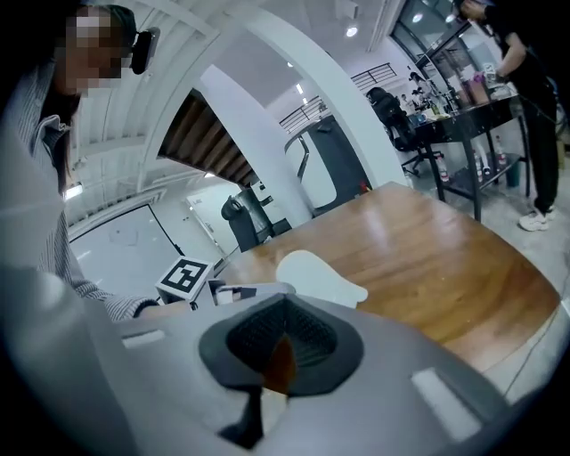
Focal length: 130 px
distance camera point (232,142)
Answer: 2110 mm
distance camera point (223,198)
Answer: 4053 mm
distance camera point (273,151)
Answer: 1693 mm
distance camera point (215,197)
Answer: 3798 mm
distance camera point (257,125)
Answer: 1687 mm
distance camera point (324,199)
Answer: 1394 mm
